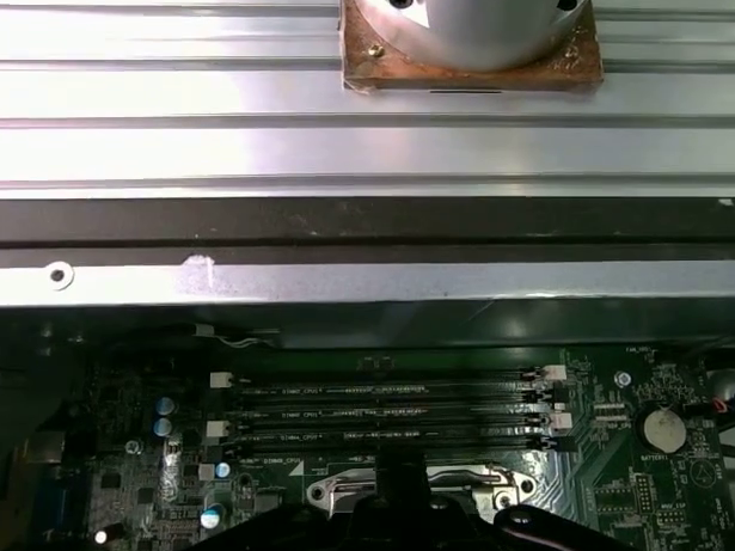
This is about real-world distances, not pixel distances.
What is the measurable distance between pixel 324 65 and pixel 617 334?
0.224 m

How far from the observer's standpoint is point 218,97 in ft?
0.929

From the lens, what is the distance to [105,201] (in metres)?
0.082

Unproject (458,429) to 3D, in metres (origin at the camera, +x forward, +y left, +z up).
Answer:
(0.217, -0.042, -0.071)

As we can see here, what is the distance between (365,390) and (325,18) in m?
0.233

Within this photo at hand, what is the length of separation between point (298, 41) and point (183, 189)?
119 mm

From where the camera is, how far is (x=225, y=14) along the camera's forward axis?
302 mm

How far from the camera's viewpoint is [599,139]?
0.931ft

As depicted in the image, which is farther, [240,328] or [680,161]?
[680,161]

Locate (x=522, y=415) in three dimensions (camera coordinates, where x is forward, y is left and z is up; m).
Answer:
(0.217, -0.072, -0.065)

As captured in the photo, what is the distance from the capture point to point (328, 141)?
0.278 m

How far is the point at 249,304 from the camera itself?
0.079m

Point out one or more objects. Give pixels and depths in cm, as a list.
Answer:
- case wall (373, 281): 8.0 cm

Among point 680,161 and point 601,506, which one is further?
point 680,161

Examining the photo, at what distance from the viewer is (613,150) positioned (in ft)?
0.927

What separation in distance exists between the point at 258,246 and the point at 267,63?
24.9cm

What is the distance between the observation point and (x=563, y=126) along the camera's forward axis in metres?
0.286

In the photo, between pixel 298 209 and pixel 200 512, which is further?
pixel 200 512
